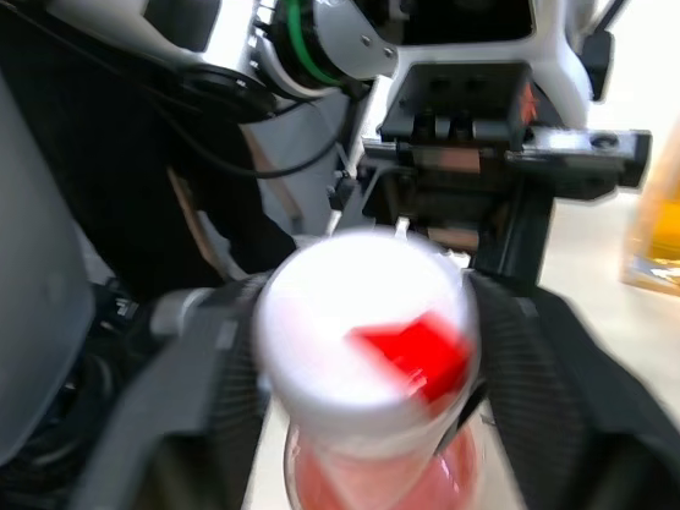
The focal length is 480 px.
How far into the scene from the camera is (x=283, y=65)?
274 millimetres

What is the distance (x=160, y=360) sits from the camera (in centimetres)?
6.6

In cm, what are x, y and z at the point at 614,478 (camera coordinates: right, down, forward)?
(3.5, 2.8, 6.2)

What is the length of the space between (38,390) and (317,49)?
273 millimetres

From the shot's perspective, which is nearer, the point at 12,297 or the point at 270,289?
the point at 270,289

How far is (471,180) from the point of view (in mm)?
141

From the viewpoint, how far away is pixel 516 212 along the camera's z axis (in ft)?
0.431

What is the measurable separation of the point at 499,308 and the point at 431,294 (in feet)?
0.039

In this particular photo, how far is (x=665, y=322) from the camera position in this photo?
0.268 meters

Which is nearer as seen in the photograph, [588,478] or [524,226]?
[588,478]

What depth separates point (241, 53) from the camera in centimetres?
27.6

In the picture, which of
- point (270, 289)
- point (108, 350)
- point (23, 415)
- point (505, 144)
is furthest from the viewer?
point (108, 350)

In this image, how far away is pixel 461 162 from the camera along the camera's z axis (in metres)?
0.137

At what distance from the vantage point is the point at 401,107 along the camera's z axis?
0.143m

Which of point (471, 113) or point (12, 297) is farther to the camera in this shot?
point (12, 297)

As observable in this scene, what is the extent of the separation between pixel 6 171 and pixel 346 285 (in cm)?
22.6

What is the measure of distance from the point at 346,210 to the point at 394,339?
7.0 cm

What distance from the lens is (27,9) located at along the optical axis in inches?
10.29

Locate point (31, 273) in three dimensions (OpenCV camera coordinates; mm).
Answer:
(-176, 10, 264)

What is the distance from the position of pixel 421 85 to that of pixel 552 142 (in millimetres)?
41

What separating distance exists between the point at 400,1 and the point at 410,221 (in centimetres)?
6.7

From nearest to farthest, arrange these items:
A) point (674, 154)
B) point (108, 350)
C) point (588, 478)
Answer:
point (588, 478) < point (674, 154) < point (108, 350)

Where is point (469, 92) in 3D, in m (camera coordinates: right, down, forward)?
(0.036, -0.046, 0.136)
